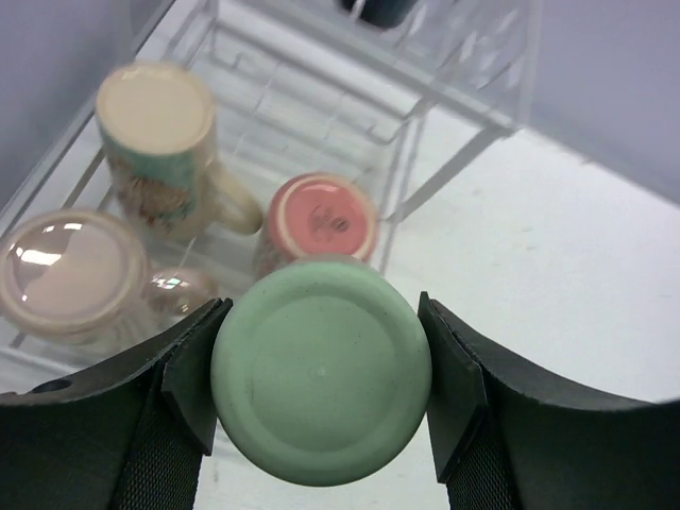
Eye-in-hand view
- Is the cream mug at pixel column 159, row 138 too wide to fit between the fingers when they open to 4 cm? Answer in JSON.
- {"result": true}
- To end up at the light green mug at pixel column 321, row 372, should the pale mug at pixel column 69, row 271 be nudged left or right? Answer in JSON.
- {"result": "right"}
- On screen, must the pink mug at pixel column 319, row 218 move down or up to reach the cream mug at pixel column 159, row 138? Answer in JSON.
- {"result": "up"}
